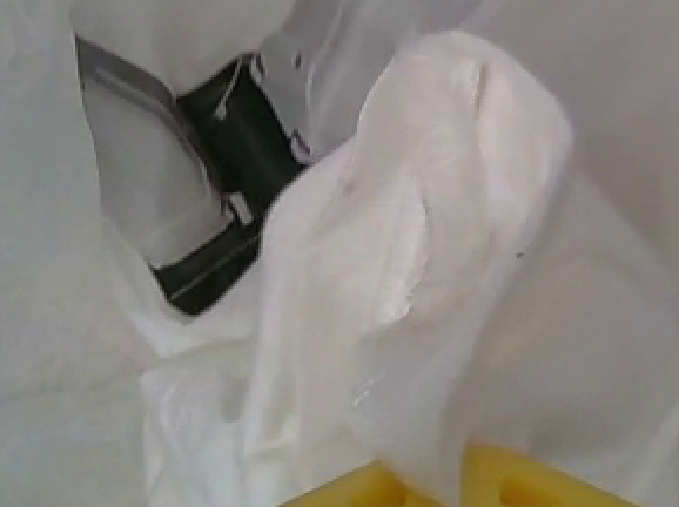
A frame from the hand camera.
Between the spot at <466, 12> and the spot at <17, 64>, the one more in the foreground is the spot at <466, 12>.
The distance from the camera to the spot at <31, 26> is 397 mm.
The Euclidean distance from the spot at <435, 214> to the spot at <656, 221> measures 104 mm.
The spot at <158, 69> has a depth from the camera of 250 mm.
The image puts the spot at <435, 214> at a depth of 96 mm.
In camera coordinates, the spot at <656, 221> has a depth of 184 mm.
